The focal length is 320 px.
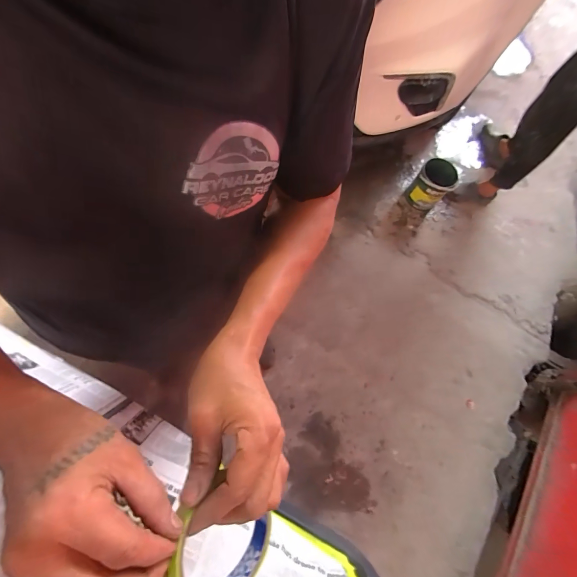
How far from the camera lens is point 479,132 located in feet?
5.521

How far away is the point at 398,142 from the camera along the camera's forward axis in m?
1.541

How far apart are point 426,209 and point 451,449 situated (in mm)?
1076

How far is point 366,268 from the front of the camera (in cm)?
146.4

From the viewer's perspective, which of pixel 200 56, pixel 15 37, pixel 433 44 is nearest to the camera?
pixel 15 37

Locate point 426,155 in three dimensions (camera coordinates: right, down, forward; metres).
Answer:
(0.722, -0.698, 1.682)

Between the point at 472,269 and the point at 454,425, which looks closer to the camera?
the point at 454,425

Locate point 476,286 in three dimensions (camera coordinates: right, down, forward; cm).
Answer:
(85.6, -0.9, 146.5)

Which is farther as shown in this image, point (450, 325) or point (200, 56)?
point (450, 325)

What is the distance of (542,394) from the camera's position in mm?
1361

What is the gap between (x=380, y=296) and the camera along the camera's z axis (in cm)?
143.6

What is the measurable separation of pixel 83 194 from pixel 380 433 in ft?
4.503

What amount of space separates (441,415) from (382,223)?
88.8cm

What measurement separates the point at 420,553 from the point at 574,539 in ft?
1.647

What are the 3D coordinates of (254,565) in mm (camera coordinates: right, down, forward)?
(-27, 223, 260)

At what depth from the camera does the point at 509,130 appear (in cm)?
174.7

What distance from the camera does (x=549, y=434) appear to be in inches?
48.22

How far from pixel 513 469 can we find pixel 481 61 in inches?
64.73

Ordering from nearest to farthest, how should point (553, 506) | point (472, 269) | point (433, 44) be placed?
1. point (433, 44)
2. point (553, 506)
3. point (472, 269)

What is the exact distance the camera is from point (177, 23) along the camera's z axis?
16.1 centimetres

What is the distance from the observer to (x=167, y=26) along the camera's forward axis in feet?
0.520

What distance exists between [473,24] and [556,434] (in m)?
1.446

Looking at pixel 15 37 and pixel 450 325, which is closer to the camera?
pixel 15 37
